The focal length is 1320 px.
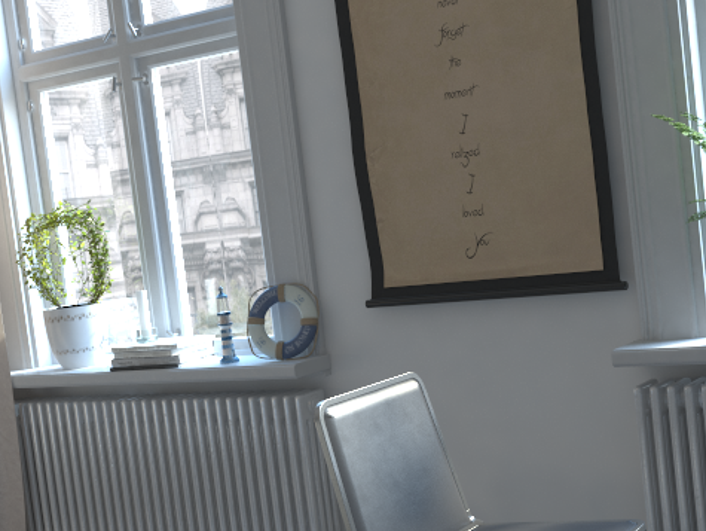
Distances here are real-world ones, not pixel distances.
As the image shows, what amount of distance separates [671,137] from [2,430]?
8.09 feet

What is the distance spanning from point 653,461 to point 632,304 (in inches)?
16.1

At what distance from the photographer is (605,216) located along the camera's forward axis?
3.40m

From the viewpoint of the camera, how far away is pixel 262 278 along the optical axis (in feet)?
13.8

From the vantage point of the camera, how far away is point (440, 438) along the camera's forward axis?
2962 mm

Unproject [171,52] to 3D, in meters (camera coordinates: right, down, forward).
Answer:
(-0.59, -0.69, 4.28)

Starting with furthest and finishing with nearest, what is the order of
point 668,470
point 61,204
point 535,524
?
point 61,204 > point 668,470 > point 535,524

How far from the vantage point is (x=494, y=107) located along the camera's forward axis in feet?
11.6

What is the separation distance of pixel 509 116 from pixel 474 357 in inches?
26.6

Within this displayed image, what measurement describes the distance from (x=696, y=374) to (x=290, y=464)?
4.10 ft

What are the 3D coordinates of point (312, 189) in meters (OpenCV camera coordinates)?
(-0.12, -0.22, 3.92)

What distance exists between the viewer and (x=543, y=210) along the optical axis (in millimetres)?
3488

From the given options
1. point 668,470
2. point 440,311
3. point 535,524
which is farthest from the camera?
point 440,311

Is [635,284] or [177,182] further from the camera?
[177,182]

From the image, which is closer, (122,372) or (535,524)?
(535,524)

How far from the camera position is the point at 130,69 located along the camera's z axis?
14.3 ft

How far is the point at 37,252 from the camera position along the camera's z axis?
4.57 m

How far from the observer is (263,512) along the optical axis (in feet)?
13.0

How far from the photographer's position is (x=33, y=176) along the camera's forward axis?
4.64 metres

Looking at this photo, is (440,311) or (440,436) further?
(440,311)

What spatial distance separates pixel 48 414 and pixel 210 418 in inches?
27.7

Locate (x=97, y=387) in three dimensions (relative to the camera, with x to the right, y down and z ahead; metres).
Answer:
(-0.88, 0.42, 4.48)

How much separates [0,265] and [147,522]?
3.62 ft
